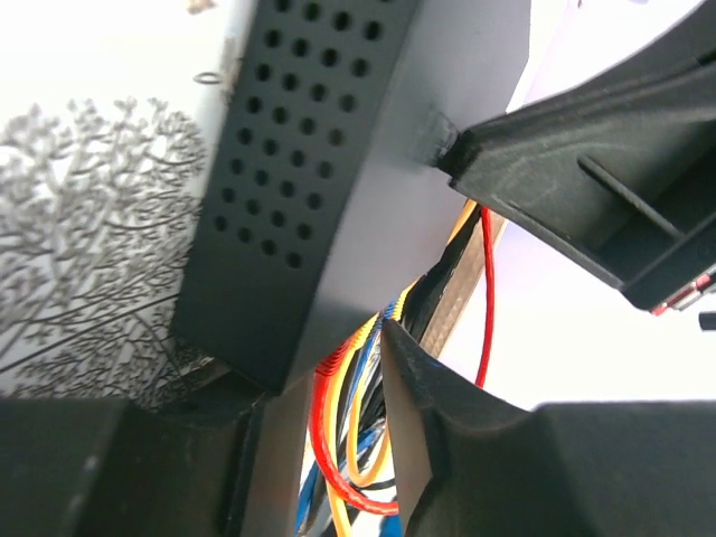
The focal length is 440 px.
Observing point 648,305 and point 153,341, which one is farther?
point 648,305

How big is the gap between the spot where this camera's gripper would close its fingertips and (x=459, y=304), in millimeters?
201

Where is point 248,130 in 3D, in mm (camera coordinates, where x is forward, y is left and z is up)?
(70, 16, 23)

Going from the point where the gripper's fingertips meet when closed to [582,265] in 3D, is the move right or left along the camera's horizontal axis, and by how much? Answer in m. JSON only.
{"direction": "right", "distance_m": 0.075}

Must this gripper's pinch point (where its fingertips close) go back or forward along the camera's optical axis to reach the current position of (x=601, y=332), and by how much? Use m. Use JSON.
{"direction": "forward", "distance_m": 0.480}

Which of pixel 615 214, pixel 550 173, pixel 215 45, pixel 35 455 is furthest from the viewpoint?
pixel 615 214

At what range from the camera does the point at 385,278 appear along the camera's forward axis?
116 millimetres

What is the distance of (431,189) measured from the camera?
4.65 inches

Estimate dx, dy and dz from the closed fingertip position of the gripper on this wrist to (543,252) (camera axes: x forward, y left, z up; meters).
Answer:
(0.463, -0.273, 0.047)

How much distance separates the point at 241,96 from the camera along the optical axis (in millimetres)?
69

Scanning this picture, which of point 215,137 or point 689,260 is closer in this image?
point 215,137

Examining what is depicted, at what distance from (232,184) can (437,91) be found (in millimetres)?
44

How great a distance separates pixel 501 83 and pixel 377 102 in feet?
0.315

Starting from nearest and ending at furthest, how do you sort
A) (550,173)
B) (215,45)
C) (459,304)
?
(215,45), (550,173), (459,304)

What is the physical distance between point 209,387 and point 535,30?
15.41 inches

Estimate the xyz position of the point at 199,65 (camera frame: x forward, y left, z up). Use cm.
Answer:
(6.1, 2.1, 2.9)

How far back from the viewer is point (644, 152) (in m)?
0.123

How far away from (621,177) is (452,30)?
0.081m

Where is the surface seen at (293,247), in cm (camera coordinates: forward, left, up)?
(7.3, 0.9, 0.4)

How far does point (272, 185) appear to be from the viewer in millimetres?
71

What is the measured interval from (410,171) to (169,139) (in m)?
0.049

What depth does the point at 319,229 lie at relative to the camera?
0.233 feet

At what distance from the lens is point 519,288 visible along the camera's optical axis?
2.084 feet

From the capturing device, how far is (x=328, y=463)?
16.3 cm

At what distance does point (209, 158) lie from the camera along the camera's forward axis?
0.072m

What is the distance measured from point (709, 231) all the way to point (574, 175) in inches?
1.97
